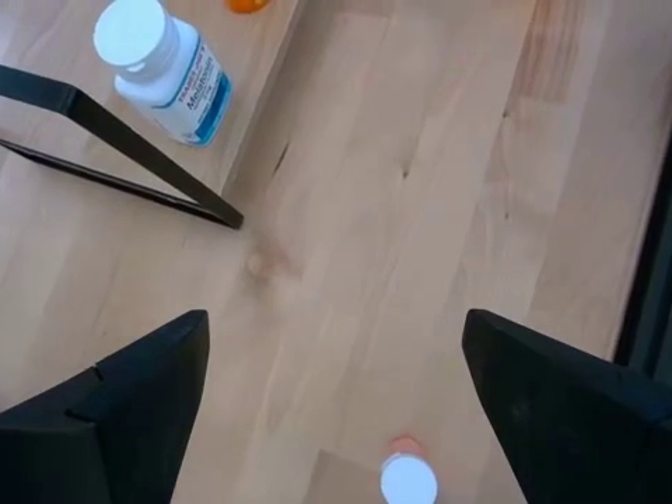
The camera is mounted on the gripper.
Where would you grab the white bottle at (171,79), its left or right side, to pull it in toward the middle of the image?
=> right
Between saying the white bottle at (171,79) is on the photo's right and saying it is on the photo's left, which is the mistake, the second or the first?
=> the first
